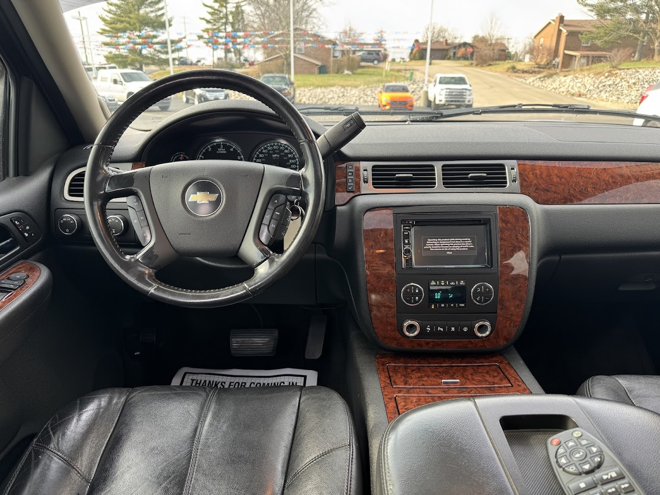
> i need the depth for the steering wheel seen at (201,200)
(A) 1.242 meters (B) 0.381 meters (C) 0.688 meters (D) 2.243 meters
A
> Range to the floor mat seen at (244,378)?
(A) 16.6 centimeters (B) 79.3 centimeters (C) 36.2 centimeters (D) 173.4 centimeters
D
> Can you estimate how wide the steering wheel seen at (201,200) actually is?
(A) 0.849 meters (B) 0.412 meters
B
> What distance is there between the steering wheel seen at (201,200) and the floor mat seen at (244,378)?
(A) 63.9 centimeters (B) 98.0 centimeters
A
